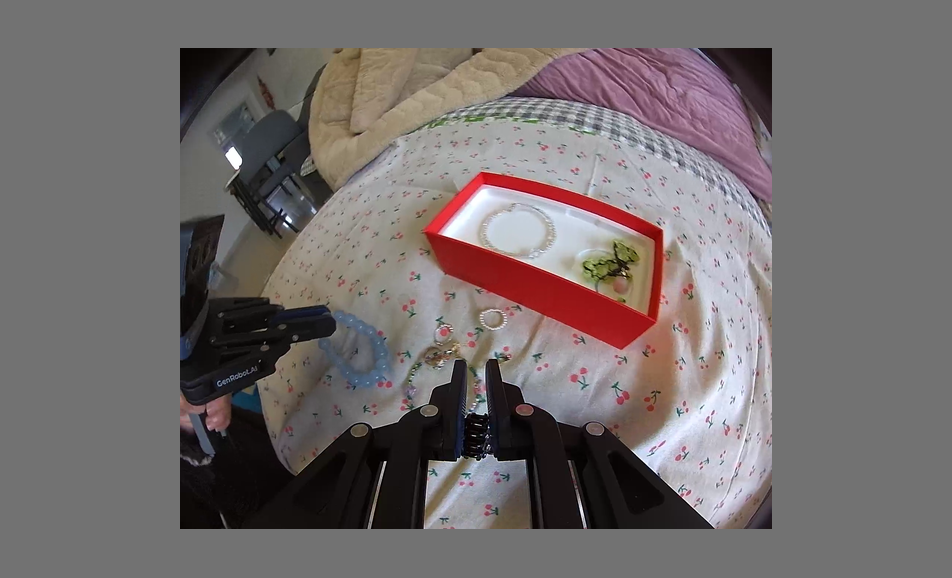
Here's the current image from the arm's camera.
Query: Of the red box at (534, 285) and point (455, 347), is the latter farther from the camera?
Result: Yes
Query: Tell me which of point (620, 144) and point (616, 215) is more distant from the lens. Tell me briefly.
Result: Point (620, 144), it's more distant.
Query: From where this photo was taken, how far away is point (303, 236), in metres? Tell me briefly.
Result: Somewhere near 0.348 metres.
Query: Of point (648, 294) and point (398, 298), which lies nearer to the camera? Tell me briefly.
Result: Point (648, 294).
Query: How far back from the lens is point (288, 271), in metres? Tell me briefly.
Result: Its depth is about 0.312 metres.
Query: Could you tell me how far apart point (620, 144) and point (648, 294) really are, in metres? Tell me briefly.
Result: I'd say 0.260 metres.
